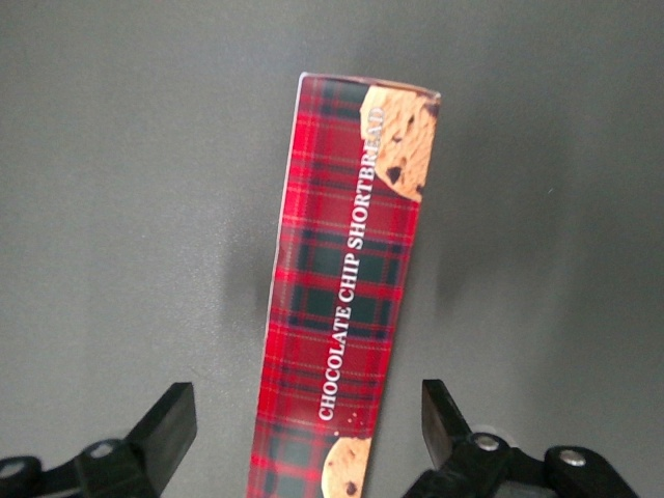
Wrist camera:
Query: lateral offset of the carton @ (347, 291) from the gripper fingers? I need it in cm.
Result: 1.5 right
